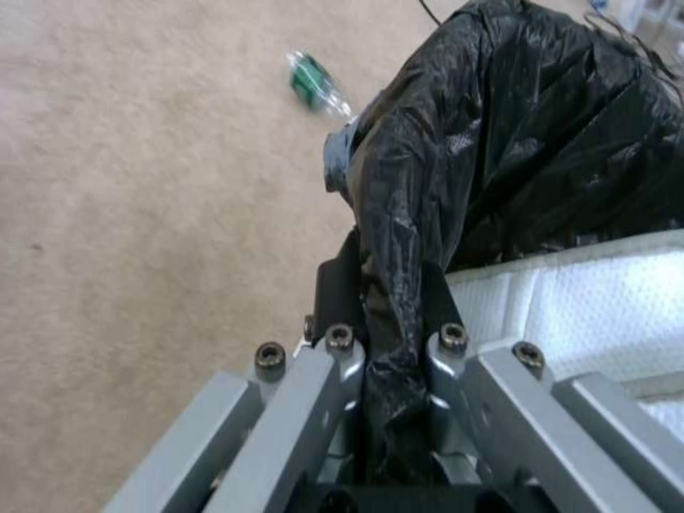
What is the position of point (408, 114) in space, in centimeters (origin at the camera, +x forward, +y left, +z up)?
(12.3, -2.4, 3.8)

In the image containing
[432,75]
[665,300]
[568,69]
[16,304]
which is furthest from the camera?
[16,304]

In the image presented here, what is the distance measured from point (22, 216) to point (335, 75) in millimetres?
551

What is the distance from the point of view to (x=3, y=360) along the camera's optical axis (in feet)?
1.123

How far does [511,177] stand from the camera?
17.8cm

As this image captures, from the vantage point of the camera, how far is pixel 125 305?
39.8 centimetres

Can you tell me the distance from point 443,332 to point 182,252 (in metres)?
0.422

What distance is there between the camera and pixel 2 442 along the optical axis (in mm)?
314

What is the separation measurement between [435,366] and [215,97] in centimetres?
60.9

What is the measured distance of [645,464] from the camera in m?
0.067

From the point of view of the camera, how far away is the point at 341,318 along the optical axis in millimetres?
108

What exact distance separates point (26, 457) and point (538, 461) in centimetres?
42.1

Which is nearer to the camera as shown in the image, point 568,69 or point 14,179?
point 568,69

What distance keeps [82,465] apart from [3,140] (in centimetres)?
36.1

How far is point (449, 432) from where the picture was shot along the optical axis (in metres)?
0.096

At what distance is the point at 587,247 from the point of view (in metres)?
0.197

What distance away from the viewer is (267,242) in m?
0.490

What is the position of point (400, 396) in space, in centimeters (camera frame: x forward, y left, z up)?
(9.4, -1.6, -2.8)

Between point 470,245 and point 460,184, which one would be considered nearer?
point 460,184

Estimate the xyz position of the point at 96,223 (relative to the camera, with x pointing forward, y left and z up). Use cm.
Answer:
(43.5, 31.1, 3.2)

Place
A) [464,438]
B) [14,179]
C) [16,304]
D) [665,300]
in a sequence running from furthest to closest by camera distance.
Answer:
[14,179]
[16,304]
[665,300]
[464,438]

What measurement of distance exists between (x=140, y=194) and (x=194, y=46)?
0.977ft

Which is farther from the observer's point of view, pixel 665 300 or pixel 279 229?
pixel 279 229
